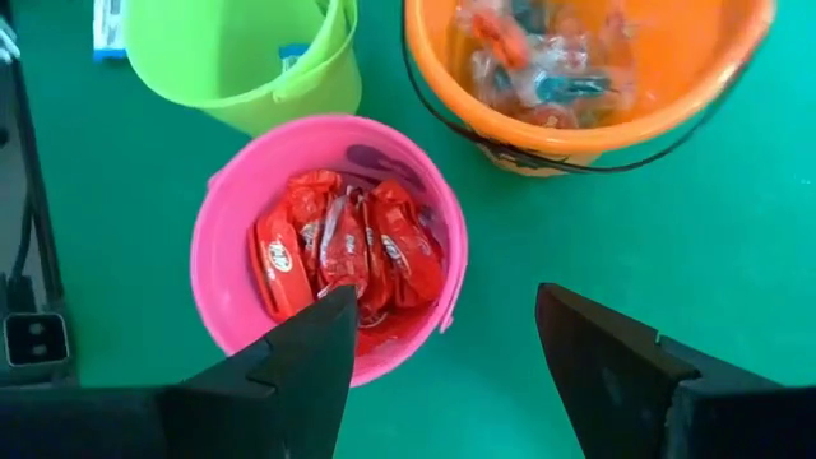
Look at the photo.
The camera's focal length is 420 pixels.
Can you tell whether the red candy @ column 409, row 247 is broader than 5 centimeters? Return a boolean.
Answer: False
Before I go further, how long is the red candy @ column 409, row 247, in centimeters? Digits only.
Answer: 8.3
